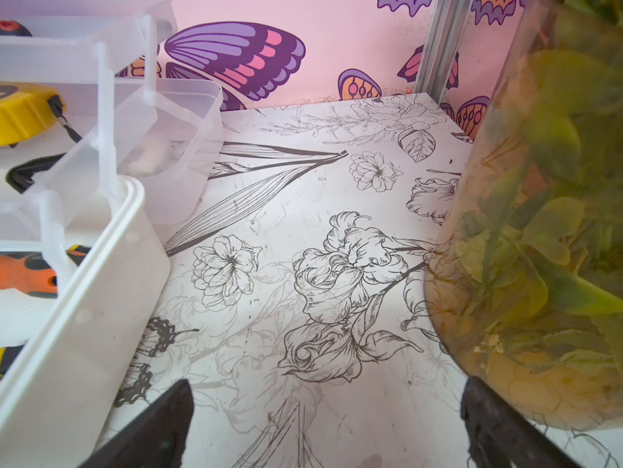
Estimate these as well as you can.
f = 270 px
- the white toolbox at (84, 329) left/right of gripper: left
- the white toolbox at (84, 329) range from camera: 12.9 cm
